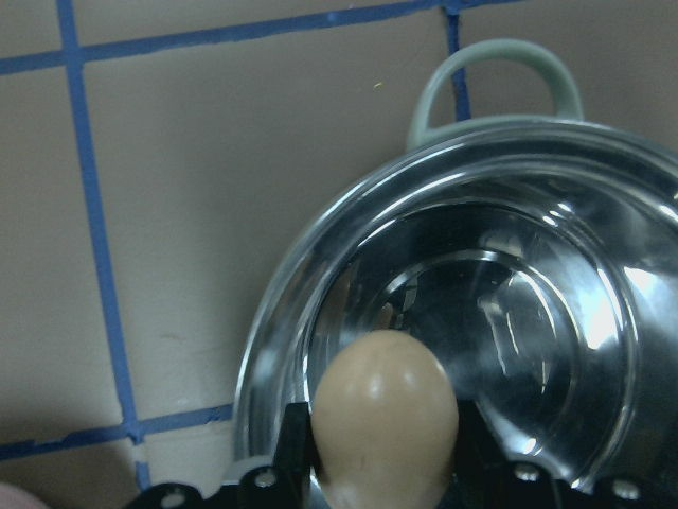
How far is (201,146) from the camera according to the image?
29.8 centimetres

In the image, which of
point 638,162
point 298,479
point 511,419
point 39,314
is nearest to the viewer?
point 298,479

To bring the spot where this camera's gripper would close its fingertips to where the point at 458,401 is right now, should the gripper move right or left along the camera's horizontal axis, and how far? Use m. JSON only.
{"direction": "right", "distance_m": 0.023}

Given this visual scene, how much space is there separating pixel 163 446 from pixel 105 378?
0.055 m

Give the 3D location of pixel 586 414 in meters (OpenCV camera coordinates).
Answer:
(0.131, 0.087, 0.265)

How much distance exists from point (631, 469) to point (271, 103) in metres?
0.284

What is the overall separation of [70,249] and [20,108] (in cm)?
8.9

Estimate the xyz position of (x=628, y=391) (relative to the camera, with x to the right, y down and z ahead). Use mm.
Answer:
(150, 73, 257)

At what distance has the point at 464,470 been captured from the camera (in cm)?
13.9

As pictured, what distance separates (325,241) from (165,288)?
15.0 cm

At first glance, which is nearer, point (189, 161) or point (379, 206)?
point (379, 206)

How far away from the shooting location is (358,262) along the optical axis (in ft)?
0.796

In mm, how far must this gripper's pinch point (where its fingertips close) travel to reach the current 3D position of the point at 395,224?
105

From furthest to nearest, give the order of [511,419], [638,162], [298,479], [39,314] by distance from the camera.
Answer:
[39,314] → [511,419] → [638,162] → [298,479]

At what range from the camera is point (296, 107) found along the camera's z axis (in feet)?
0.986

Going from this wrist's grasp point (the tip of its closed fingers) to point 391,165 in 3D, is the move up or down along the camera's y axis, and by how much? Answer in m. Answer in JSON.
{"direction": "up", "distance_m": 0.091}

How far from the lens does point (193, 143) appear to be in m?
0.298

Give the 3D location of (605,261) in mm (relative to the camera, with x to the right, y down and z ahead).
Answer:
(131, 4, 245)

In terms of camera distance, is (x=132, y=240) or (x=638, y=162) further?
(x=132, y=240)

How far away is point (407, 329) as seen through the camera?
263 millimetres

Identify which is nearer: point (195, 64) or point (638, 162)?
point (638, 162)

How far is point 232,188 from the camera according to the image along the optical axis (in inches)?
11.79

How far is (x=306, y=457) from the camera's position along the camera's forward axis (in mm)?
133

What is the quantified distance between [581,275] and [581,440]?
0.090 meters

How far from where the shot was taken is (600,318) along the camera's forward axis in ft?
0.847

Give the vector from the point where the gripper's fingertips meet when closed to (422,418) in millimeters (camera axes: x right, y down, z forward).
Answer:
(10, -12, -22)

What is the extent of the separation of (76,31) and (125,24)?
0.029 m
